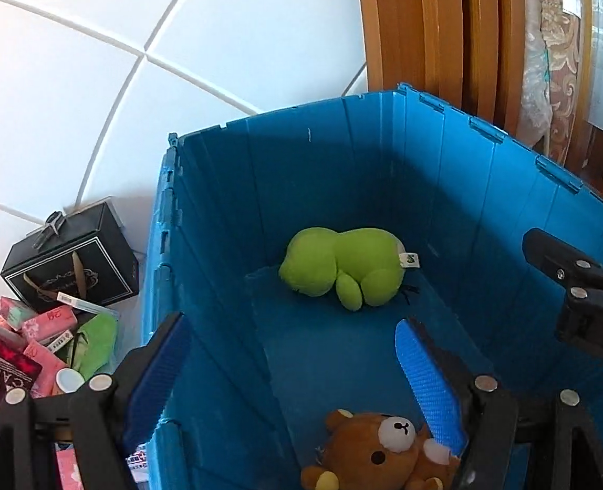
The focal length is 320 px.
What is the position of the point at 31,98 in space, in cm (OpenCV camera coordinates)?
(-51.3, -27.3, 40.6)

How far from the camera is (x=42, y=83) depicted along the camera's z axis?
0.40 metres

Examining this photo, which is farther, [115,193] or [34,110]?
[115,193]

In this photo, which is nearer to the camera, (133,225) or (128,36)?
(128,36)

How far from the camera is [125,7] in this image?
39.9 centimetres

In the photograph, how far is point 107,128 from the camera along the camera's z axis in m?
0.52

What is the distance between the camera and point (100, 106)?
48.9 centimetres

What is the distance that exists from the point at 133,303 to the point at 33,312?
9.16 inches

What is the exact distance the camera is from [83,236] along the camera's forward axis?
1.657 ft

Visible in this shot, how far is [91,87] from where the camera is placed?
460 millimetres

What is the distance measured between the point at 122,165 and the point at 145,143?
0.07 m

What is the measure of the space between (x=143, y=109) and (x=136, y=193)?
0.600ft

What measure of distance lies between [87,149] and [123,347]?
0.39 meters

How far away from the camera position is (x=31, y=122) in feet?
1.42

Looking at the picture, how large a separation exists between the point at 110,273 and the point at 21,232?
26.9cm

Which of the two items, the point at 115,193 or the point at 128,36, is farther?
the point at 115,193

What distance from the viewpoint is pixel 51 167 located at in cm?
50.2

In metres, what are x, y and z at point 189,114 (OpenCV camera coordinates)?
(-0.222, -0.257, 0.579)

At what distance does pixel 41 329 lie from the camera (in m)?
0.44

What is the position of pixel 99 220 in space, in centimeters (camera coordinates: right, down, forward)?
(-38.7, -4.2, 53.3)

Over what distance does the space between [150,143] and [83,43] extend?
25.3cm
